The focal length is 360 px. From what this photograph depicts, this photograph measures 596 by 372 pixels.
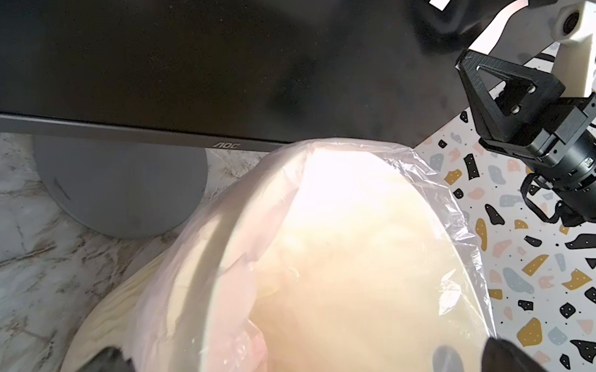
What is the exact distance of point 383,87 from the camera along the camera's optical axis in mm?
324

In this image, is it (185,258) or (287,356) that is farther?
(287,356)

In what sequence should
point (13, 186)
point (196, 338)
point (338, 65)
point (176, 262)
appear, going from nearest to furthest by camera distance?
point (196, 338) → point (176, 262) → point (338, 65) → point (13, 186)

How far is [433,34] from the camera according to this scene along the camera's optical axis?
279 millimetres

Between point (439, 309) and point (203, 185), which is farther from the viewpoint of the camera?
point (203, 185)

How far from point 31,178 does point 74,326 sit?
145 mm

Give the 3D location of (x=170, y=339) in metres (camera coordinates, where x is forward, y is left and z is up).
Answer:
(0.145, 0.048, -0.054)

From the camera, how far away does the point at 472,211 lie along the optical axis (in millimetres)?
780

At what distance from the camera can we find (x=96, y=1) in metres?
0.161

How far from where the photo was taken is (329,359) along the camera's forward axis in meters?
0.383

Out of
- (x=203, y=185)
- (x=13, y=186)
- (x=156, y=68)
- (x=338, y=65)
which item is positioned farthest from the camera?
(x=203, y=185)

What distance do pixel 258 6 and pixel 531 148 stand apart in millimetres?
240

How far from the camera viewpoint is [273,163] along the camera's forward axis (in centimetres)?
18.4

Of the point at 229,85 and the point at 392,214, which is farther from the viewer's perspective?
the point at 392,214

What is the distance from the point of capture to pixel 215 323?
13.7 centimetres

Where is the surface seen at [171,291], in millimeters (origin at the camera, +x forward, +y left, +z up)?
(158, 53, -41)

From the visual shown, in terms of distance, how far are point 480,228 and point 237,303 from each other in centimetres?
75.9

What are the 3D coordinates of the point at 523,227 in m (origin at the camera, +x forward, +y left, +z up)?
(0.717, -0.454, -0.076)

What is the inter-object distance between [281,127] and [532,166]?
0.236m

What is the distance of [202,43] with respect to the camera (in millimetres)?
204

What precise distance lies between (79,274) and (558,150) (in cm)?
45.5

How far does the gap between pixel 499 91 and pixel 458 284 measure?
17.3 cm

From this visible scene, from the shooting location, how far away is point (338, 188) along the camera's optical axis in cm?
28.1
